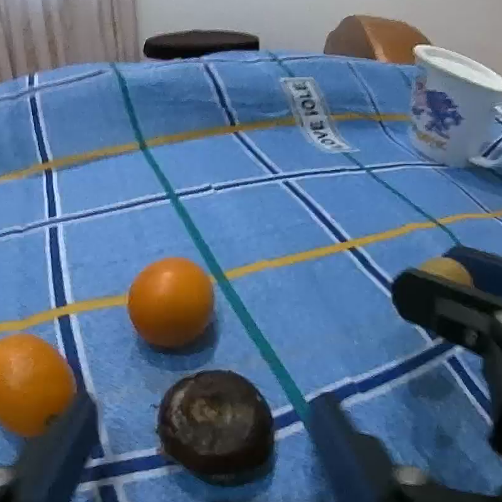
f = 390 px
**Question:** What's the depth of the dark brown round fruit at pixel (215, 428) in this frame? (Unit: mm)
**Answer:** 113 millimeters

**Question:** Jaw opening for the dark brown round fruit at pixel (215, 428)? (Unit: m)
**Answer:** 0.037 meters

